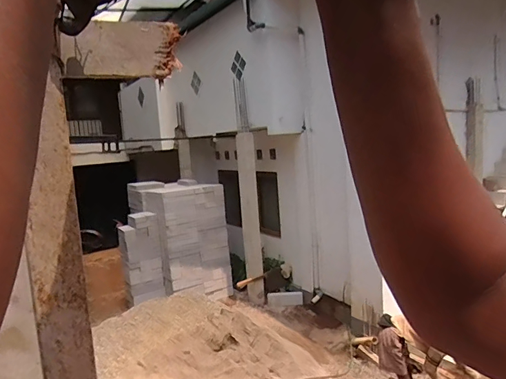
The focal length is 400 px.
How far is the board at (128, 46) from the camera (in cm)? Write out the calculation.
Edges: (59, 46), (175, 46)
True size ≈ 9.5 cm
Size in the image = 175 − 59 = 116 px
Distance = focal length × true size / size in the image = 400 × 9.5 / 116 = 32.8 cm
